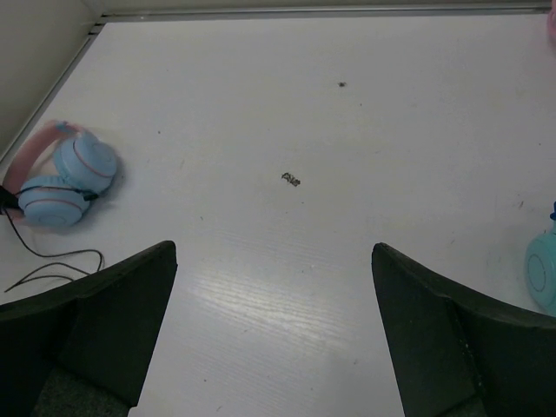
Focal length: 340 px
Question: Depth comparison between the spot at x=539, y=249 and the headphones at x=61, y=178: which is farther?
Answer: headphones at x=61, y=178

